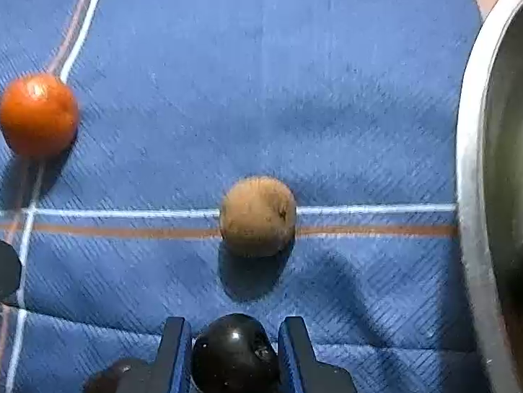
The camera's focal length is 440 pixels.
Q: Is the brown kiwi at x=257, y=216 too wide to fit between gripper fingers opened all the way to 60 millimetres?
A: nope
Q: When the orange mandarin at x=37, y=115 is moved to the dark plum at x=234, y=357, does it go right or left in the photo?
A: right
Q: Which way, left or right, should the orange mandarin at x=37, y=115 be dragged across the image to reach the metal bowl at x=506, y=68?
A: right
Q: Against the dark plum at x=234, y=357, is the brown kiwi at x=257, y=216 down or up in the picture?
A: up
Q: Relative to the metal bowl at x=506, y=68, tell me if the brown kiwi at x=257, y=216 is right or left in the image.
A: left
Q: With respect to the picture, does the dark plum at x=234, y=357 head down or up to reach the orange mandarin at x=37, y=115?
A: up
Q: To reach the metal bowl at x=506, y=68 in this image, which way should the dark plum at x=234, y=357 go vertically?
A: up
